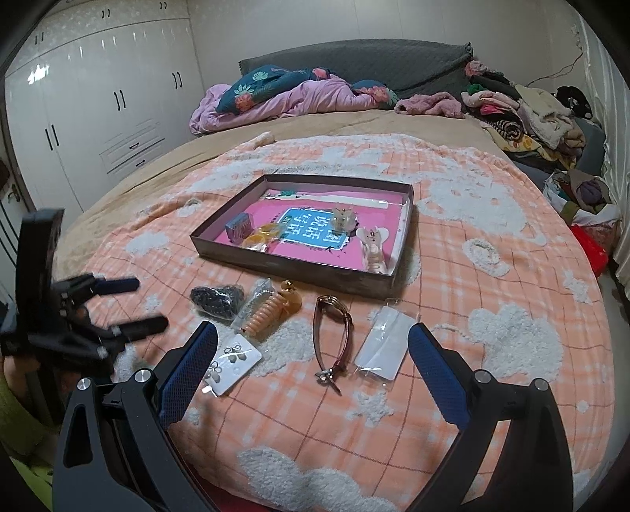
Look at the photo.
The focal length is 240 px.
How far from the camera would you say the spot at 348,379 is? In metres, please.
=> 0.201 metres
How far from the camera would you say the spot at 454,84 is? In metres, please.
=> 1.280 metres
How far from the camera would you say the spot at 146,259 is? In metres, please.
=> 0.374 metres
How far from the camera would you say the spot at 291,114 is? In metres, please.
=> 1.391 metres
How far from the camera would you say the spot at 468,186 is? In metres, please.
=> 0.437 metres
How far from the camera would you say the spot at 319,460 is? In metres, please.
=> 0.150 metres
